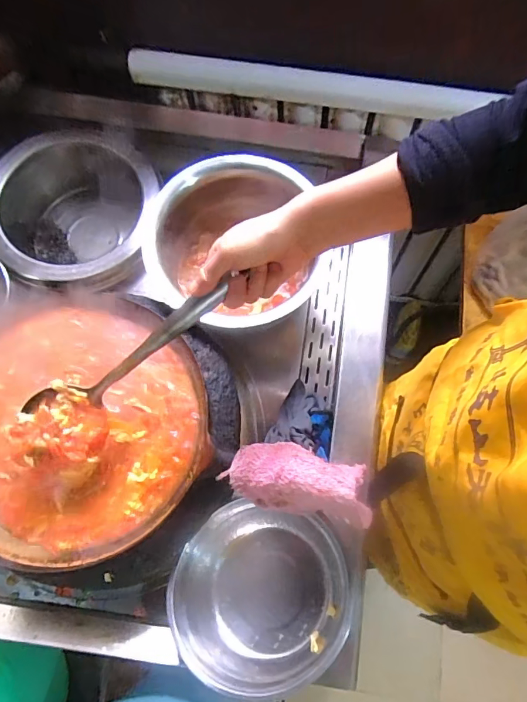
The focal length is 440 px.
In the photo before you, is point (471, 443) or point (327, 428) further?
point (327, 428)

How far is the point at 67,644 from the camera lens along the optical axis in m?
0.547

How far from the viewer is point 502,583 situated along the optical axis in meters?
0.311

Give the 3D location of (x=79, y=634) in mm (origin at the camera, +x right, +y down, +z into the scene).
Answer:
(-240, 375, 555)

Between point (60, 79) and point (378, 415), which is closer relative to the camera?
point (378, 415)

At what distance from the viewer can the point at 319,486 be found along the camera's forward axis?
17.33 inches

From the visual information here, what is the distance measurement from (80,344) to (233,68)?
53.2cm

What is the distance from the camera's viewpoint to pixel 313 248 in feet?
1.406

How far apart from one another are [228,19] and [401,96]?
1.029 ft

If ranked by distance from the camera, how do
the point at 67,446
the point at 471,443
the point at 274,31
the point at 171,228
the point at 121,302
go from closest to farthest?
the point at 471,443 → the point at 67,446 → the point at 121,302 → the point at 171,228 → the point at 274,31

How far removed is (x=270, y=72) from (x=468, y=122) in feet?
1.649

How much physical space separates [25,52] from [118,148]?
0.213m

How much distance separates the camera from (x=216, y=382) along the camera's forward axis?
0.596 metres

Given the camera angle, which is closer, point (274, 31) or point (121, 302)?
point (121, 302)

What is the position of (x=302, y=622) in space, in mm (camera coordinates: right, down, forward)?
(53, 359, 541)

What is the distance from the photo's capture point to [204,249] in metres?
0.747

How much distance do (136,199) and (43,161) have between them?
0.158 m

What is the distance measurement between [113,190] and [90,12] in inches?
10.81

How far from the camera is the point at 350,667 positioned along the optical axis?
541 mm

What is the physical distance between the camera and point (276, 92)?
803 mm

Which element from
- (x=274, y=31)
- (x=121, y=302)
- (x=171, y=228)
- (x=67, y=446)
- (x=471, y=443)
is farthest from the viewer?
(x=274, y=31)

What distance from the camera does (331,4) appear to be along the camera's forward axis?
2.361ft

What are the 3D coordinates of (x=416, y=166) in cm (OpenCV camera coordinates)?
(13.3, -15.5, 38.7)
